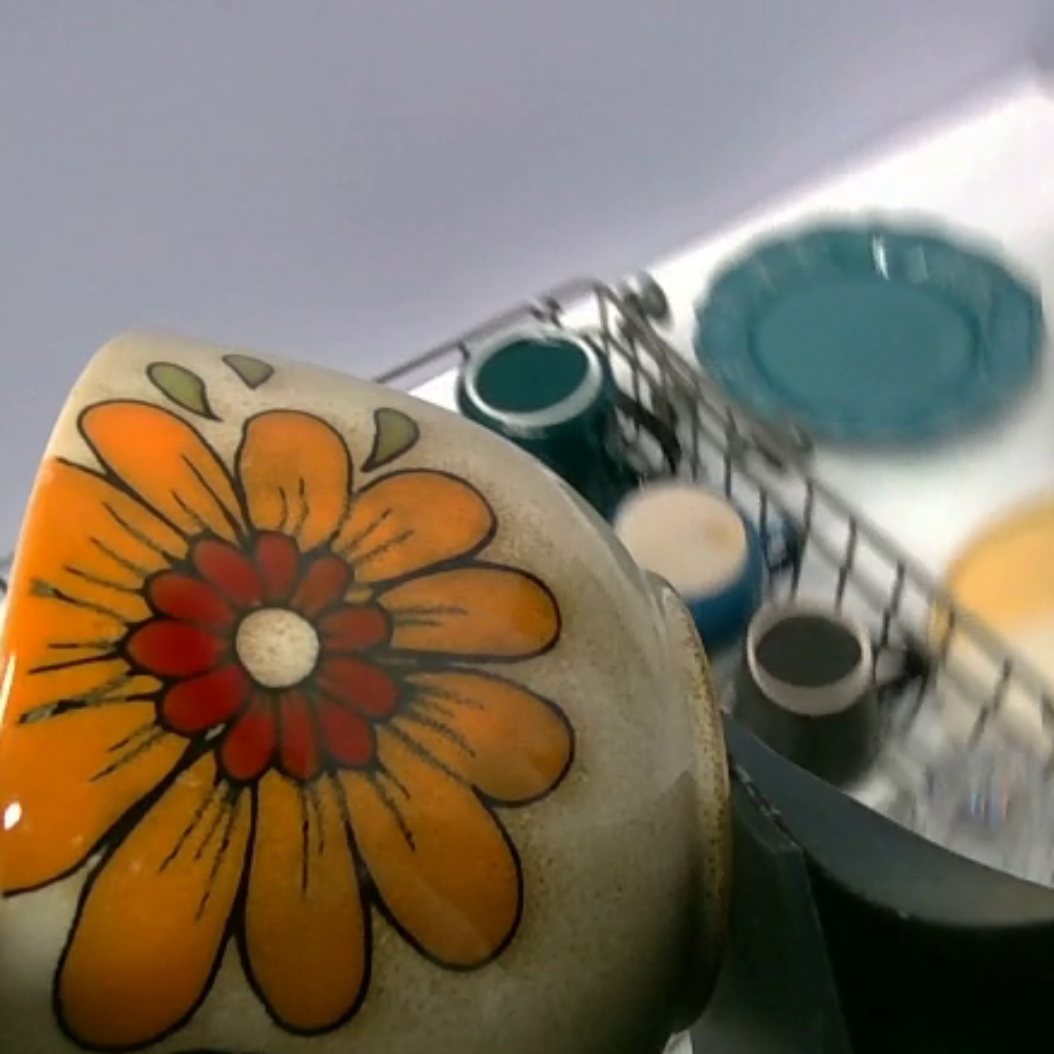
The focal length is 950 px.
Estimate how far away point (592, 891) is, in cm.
8.0
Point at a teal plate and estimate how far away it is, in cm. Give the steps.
Pixel: (871, 336)
Endpoints: (698, 332), (1043, 332)
Size in the image = 1043 - 698 = 345 px
True size ≈ 20.0 cm
Depth = focal length × true size / size in the image = 950 × 20.0 / 345 = 55.1 cm
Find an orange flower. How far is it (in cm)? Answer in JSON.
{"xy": [249, 712], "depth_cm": 7.4}
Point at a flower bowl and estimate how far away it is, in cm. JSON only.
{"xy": [353, 833], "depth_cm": 7.4}
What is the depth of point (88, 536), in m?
0.075
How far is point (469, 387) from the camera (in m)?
0.488
